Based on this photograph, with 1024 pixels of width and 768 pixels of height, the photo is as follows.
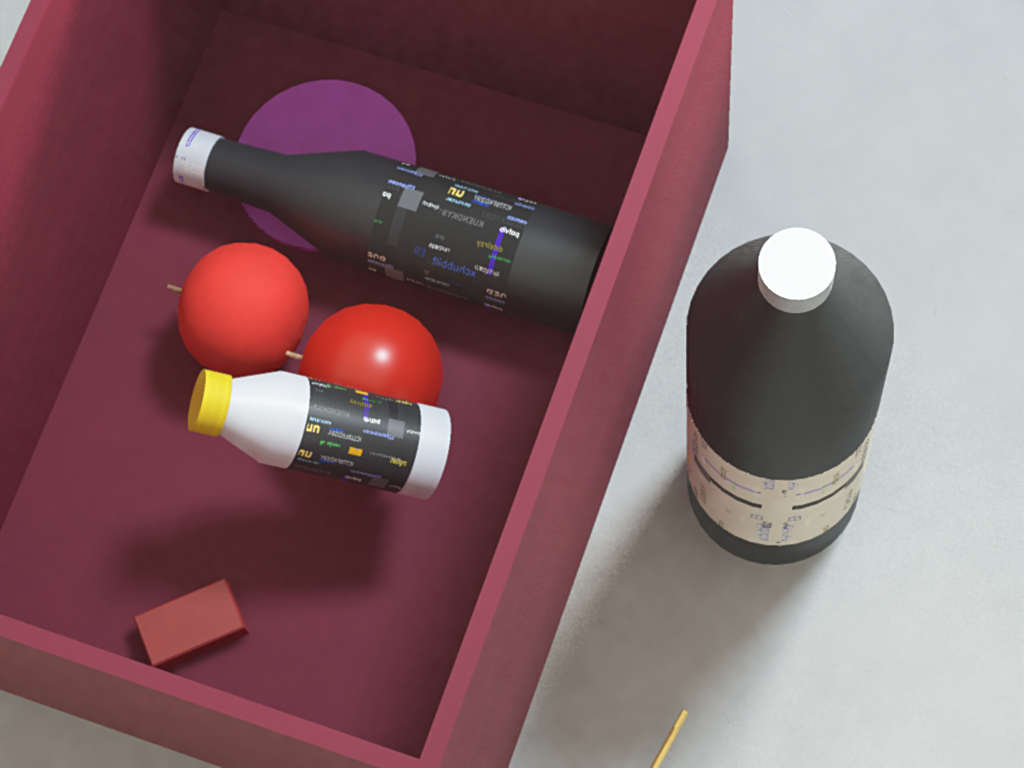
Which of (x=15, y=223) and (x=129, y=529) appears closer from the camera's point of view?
(x=15, y=223)

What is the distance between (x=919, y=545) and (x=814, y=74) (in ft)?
0.876

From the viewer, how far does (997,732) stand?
1223 millimetres

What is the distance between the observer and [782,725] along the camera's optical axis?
4.040 ft

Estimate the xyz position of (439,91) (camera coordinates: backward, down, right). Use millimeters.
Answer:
(-1350, -159, -39)

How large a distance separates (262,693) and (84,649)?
22.2 centimetres

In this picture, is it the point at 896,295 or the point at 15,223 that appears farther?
the point at 896,295

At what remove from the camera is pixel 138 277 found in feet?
4.356

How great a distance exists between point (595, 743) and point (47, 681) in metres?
0.274

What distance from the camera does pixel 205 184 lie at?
130.1 cm

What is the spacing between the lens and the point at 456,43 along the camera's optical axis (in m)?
1.306

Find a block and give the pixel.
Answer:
[191,625]

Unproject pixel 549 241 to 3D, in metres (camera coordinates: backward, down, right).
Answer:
(-1.249, -0.072, 0.019)

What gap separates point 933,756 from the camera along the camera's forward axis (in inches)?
48.09

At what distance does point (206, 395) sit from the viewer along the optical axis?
1.165m

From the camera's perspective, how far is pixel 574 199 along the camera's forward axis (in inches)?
52.14

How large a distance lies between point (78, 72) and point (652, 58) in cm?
28.3
